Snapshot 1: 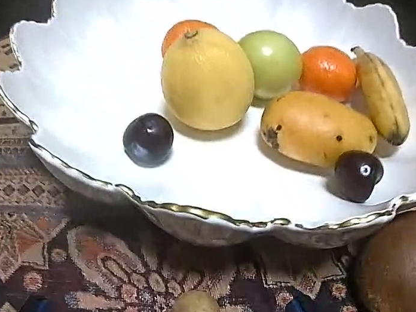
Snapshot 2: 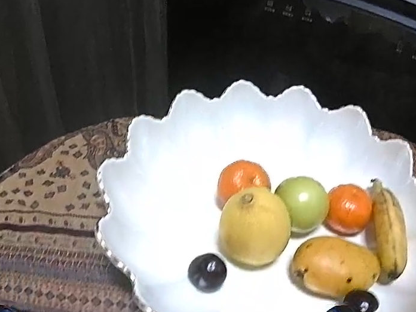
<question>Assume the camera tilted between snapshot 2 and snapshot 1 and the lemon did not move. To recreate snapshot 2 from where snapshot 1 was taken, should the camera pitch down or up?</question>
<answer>up</answer>
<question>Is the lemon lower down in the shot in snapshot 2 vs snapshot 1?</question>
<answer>yes</answer>
